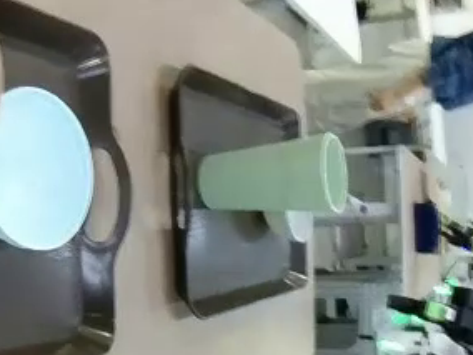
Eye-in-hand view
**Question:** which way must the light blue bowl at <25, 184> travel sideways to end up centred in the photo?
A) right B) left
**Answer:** A)

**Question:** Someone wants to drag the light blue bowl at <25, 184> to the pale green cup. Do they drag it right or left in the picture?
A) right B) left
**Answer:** A)

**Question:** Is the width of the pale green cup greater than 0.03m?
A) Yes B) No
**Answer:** A)

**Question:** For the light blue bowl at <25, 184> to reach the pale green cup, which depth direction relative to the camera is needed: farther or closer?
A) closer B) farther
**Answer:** B)

